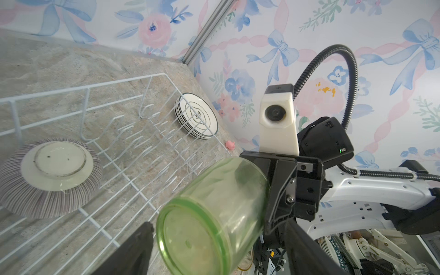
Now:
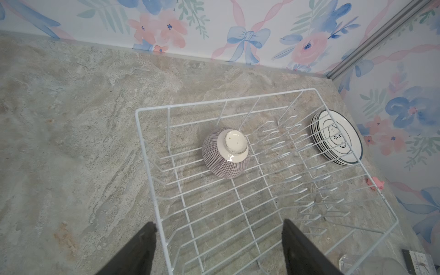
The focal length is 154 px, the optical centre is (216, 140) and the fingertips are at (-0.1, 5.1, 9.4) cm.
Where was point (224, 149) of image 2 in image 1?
[40, 177]
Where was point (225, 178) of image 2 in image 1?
[66, 213]
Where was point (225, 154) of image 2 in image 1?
[45, 183]
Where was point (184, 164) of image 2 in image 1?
out of view
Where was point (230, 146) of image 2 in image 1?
[49, 170]
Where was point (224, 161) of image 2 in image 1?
[47, 194]
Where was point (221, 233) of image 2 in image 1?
out of view
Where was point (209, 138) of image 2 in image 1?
[4, 167]
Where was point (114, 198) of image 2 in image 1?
out of view
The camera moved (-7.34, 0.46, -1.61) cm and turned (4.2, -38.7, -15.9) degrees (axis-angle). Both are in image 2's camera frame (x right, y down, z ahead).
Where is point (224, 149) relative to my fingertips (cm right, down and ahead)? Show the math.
In image 1: (40, 177)
Lens distortion: small
Without the rotation = (40, 177) rotated by (-4.2, 38.7, 15.9) degrees = (184, 153)
Shift in x = 184 - 224 = -40 px
Pixels from centre = 184 - 216 = -32 px
Depth = (focal length · move right - pixels from centre · move ahead) / shift = (154 · (-7.34) - (-32) · (-1.61)) / (-40) = (-1130.36 - 51.52) / (-40) = -1181.88 / (-40) = 29.5 cm
Right of the camera = (x - centre x) · depth / focal length = (224 - 216) · 29.5 / 154 = 1.5 cm
Down from the camera = (y - centre y) · depth / focal length = (149 - 140) · 29.5 / 154 = 1.7 cm
From the fingertips = (right, down, depth) - fingertips = (1.5, 1.7, 29.5) - (-0.1, 5.1, 9.4) = (1.6, -3.4, 20.1) cm
Is that point where the fingertips would close? no
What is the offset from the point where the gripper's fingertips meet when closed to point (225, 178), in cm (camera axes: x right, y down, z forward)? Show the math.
In image 1: (66, 213)
Lens distortion: small
Without the rotation = (66, 213) rotated by (-4.2, 38.7, 15.9) degrees = (188, 183)
Shift in x = 188 - 225 = -37 px
Pixels from centre = 188 - 216 = -28 px
Depth = (focal length · move right - pixels from centre · move ahead) / shift = (154 · (-7.34) - (-28) · (-1.61)) / (-37) = (-1130.36 - 45.08) / (-37) = -1175.44 / (-37) = 31.8 cm
Right of the camera ≈ 1.8 cm
Down from the camera ≈ 7.2 cm
From the fingertips = (right, down, depth) - fingertips = (1.8, 7.2, 31.8) - (-0.1, 5.1, 9.4) = (1.9, 2.1, 22.4) cm
Is that point where the fingertips would close? no
